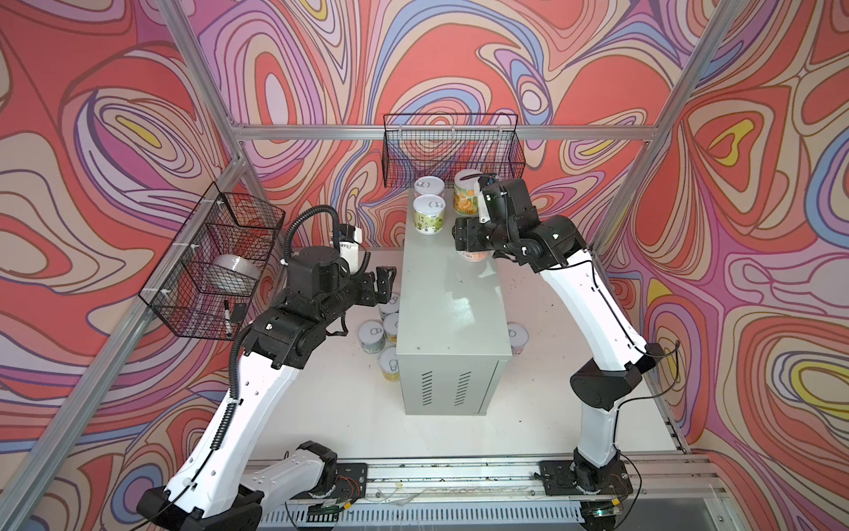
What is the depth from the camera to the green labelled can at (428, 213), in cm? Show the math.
Opposite edges: (428, 192), (428, 234)
Physical size ≈ 10.0 cm
Size in the image = 234 − 192 = 42 px
Focal length ≈ 320 px
Depth = focal length × physical size ÷ size in the image = 320 × 10.0 ÷ 42 = 76.2 cm
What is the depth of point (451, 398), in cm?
76.0
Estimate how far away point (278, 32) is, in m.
0.762
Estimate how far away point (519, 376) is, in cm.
93.0
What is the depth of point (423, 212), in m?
0.740
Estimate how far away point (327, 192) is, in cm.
109.0
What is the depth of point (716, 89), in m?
0.765
